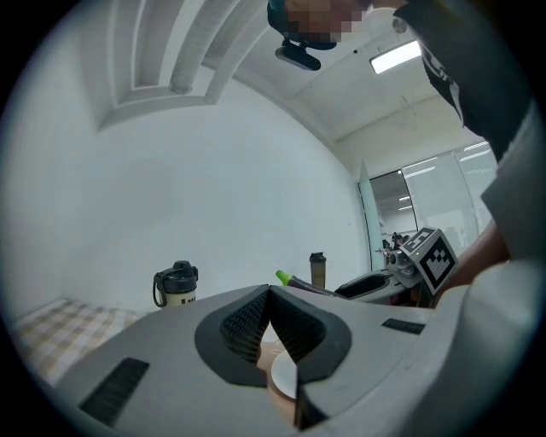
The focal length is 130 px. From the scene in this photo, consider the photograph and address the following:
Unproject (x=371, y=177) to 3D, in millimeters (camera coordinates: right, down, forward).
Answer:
(2104, -880, 2306)

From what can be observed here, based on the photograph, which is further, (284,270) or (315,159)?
(315,159)

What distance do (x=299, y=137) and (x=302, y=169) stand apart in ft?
1.427

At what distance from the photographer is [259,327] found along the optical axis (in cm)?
8.1

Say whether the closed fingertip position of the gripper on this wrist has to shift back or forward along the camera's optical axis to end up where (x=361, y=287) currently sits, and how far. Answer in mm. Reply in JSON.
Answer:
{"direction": "forward", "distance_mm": 92}

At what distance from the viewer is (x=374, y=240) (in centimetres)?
190.3

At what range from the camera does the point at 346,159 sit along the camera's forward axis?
265.5 cm

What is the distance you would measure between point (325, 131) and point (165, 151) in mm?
2997

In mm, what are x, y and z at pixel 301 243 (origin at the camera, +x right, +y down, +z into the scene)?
(199, 182, 890)

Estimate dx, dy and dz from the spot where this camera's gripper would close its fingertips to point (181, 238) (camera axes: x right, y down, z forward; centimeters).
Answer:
(-37.1, 2.7, 33.2)

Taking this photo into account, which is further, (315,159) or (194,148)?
(315,159)

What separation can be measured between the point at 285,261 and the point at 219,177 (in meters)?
0.599

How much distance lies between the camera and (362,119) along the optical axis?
6.937 ft

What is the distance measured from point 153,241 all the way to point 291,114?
2206 millimetres

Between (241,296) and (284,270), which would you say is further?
(284,270)

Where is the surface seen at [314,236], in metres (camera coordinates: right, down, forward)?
(0.332, 0.153, 1.011)

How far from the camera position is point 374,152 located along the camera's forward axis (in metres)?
2.255

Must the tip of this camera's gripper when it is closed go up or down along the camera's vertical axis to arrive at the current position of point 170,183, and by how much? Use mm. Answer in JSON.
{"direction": "up", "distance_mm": 196}

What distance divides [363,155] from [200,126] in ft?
10.502

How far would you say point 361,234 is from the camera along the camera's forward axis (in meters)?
1.980

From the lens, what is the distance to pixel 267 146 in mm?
875

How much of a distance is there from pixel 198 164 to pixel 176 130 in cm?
23.3

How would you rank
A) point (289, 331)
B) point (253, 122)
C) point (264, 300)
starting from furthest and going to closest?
point (253, 122), point (264, 300), point (289, 331)

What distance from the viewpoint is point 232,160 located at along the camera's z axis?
0.663 metres

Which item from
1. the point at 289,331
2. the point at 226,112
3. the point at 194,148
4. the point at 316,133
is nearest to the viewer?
the point at 289,331

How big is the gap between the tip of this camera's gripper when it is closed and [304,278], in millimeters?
842

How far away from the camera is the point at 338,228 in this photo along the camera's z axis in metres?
1.357
